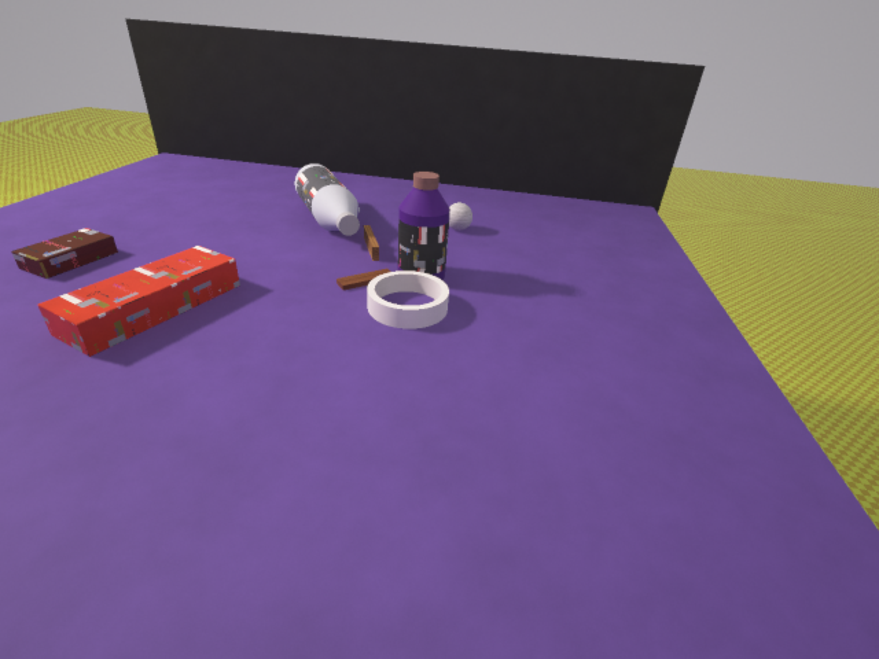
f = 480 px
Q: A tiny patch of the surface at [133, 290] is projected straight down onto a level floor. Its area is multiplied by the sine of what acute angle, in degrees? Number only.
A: 90
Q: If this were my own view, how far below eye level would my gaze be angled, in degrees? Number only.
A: 33
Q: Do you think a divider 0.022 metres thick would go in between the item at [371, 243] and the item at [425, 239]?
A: Yep
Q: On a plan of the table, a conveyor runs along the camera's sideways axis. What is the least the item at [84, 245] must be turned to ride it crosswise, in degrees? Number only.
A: 22
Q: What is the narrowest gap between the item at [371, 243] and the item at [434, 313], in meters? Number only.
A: 0.084
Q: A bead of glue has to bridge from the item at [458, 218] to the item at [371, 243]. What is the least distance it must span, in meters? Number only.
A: 0.125
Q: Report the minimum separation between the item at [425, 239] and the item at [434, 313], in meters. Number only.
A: 0.011
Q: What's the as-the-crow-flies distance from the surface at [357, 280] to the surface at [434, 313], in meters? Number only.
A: 0.124
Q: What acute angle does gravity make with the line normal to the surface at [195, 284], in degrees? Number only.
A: 89
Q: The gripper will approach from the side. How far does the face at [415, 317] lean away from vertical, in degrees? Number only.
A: 0
